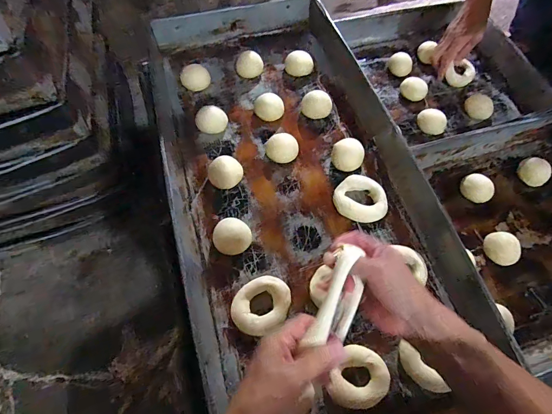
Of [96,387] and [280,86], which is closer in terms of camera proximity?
[96,387]

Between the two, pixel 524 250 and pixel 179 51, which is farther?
pixel 179 51

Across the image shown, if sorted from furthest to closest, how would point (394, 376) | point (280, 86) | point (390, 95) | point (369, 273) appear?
point (390, 95), point (280, 86), point (394, 376), point (369, 273)

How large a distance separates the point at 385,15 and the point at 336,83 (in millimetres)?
308

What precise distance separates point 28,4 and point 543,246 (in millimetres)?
846

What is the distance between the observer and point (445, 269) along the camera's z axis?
0.496 meters

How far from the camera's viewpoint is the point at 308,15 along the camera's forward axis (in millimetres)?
769

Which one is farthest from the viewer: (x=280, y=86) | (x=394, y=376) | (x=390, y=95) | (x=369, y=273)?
(x=390, y=95)

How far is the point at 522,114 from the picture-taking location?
758 millimetres

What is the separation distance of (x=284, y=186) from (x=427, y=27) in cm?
66.3

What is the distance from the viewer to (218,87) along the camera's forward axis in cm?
71.3

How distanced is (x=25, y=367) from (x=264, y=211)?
1.634ft

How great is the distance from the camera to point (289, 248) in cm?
53.9

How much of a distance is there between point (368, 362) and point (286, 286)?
0.147m

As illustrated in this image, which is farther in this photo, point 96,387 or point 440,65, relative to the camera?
point 440,65

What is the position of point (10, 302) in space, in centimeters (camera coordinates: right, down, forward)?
(-49.4, 17.8, 65.1)

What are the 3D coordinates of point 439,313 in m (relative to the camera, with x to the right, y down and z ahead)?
(0.157, 0.102, 0.325)

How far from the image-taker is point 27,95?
0.392 m

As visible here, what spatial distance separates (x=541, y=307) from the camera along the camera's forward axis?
0.548m

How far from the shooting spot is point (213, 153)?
0.628 m

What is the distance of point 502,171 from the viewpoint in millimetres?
681

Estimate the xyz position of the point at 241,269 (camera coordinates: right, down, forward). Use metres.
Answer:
(-0.052, 0.095, 0.525)

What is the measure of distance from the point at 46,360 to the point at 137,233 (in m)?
0.262
